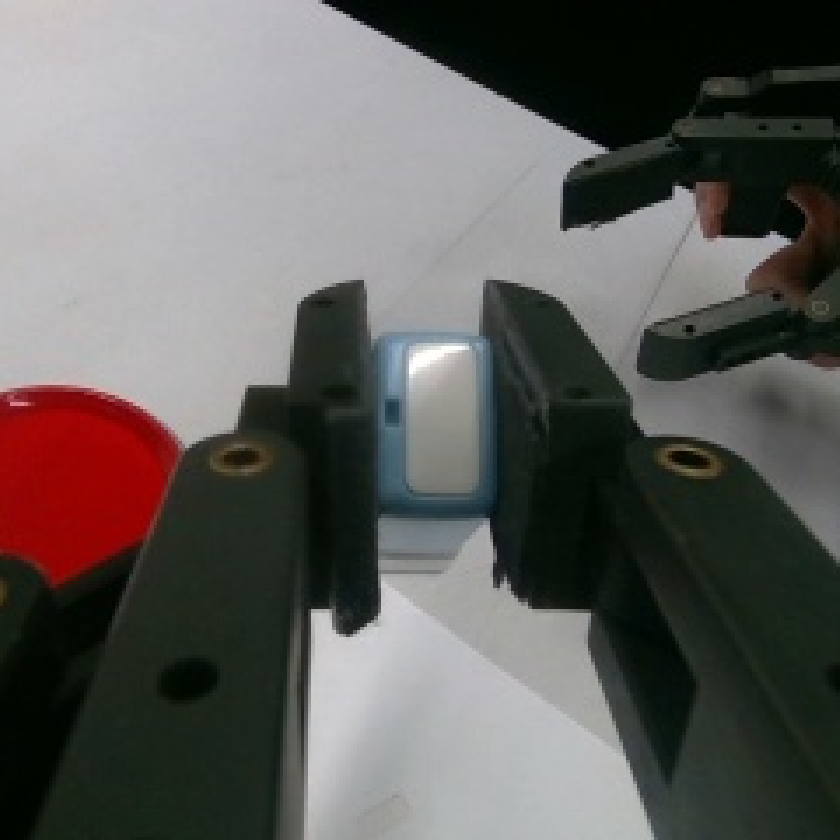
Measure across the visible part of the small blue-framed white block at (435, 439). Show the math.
Real span ≈ 2.5 cm
Edge pixels: (435, 334), (435, 516)
Apparent span = 516 − 334 = 182 px
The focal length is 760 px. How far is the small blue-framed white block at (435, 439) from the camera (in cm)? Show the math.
Distance from the camera = focal length × real span ÷ apparent span = 760 × 2.5 ÷ 182 = 10.4 cm
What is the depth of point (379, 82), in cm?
44.5
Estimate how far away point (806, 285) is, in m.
0.278
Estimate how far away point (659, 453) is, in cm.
8.0
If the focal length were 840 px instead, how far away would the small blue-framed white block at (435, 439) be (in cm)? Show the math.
Distance from the camera = focal length × real span ÷ apparent span = 840 × 2.5 ÷ 182 = 11.5 cm
